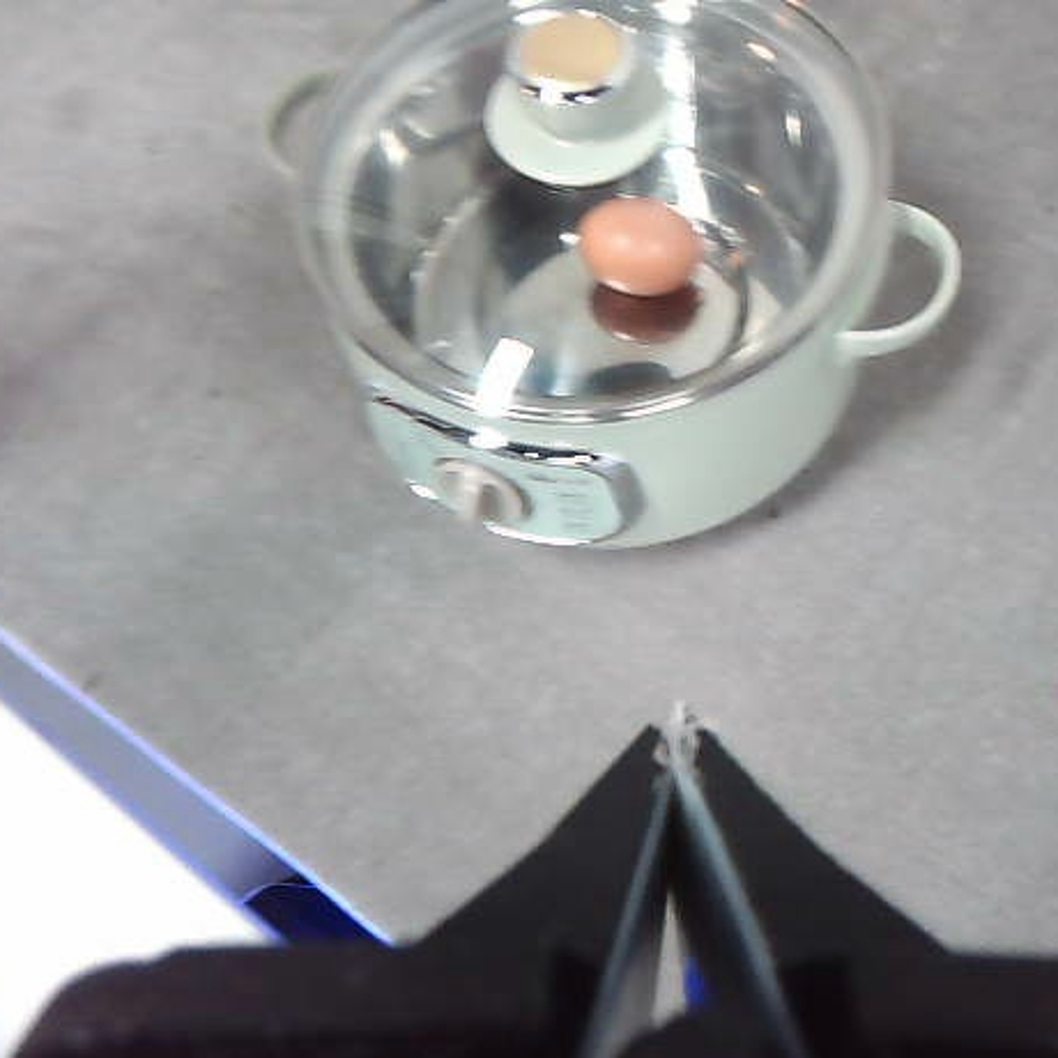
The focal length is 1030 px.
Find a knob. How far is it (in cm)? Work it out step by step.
Pixel: (486, 500)
Edges: (437, 475), (521, 517)
Size in the image = sqrt((521 - 437)^2 + (517 - 475)^2) = 94 px
Physical size ≈ 3.7 cm
Distance from the camera = focal length * physical size / size in the image = 1030 * 3.7 / 94 = 40.5 cm
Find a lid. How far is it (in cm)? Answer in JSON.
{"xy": [399, 235], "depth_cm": 47.2}
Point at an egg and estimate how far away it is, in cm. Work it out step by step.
Pixel: (638, 247)
Edges: (580, 247), (702, 247)
Size in the image = 702 - 580 = 122 px
Physical size ≈ 5.2 cm
Distance from the camera = focal length * physical size / size in the image = 1030 * 5.2 / 122 = 43.9 cm
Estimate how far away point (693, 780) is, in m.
0.11
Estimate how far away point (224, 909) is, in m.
0.45
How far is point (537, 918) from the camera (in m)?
0.08
